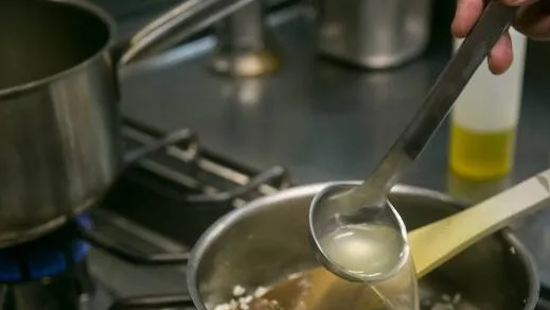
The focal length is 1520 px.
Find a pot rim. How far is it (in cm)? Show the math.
Location: (313, 191)
Edge pixels: (189, 261), (535, 303)
Size in pixels = √((535 - 189)² + (303 - 261)²) = 349 px
True size ≈ 19.6 cm
Depth = focal length × true size / size in pixels = 1520 × 19.6 / 349 = 85.4 cm
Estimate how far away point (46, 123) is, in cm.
85.4
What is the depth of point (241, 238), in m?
0.894
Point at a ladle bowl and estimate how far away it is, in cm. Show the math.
Location: (352, 213)
Edge pixels: (313, 200), (404, 261)
Size in pixels = √((404 - 313)² + (261 - 200)²) = 110 px
True size ≈ 6.3 cm
Depth = focal length × true size / size in pixels = 1520 × 6.3 / 110 = 87.1 cm
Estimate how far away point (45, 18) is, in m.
0.991
